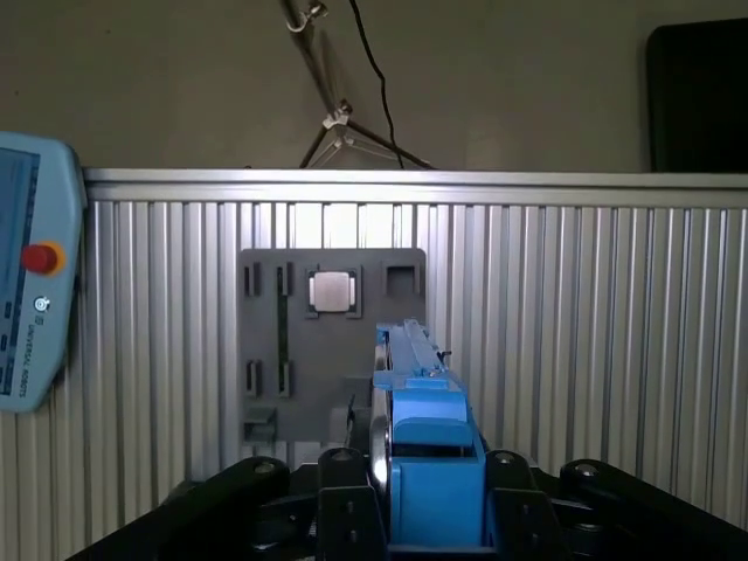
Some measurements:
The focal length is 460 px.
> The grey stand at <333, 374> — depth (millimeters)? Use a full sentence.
In this image, the depth of the grey stand at <333, 374> is roughly 512 mm.
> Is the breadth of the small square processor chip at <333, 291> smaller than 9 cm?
Yes.
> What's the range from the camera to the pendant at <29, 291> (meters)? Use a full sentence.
Looking through the camera, the pendant at <29, 291> is about 0.482 m away.
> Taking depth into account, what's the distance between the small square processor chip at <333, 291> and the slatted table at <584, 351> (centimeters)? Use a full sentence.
The estimated distance from the slatted table at <584, 351> to the small square processor chip at <333, 291> is 28.4 cm.
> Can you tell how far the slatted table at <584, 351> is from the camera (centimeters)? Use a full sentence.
Seen from the camera, the slatted table at <584, 351> lies at a depth of 51.0 cm.
